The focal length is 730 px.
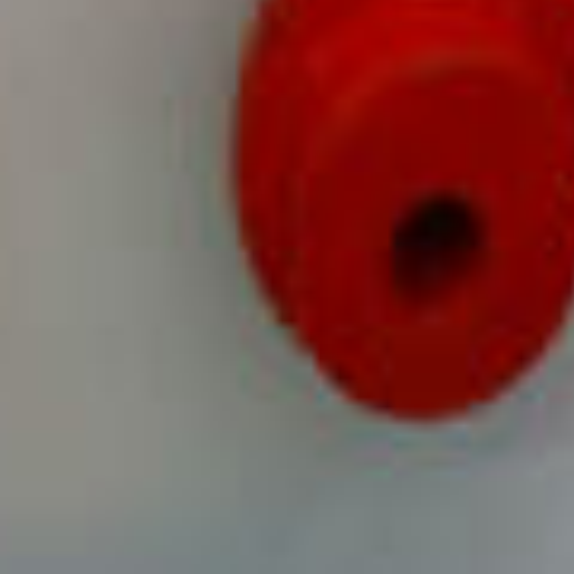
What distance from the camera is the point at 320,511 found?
30.0 cm

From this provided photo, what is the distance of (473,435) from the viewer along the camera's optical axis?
28.5cm

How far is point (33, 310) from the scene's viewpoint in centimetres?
27.7

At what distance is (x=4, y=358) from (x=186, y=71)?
0.14 m

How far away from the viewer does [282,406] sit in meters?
0.28

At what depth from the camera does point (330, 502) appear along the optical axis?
29.8 centimetres

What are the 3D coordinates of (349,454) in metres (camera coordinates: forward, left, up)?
(0.289, -0.025, -0.068)

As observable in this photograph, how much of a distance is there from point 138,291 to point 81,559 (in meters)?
0.14

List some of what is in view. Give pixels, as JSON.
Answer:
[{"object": "red gear", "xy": [425, 196]}]

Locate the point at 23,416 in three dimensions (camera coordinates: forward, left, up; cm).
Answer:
(29.3, 11.1, -5.5)

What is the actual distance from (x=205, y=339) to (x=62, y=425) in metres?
0.08

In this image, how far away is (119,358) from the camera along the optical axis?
28.3cm

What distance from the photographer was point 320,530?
11.95 inches

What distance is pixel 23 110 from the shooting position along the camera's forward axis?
250 mm

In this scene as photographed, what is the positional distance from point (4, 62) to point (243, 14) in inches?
3.51
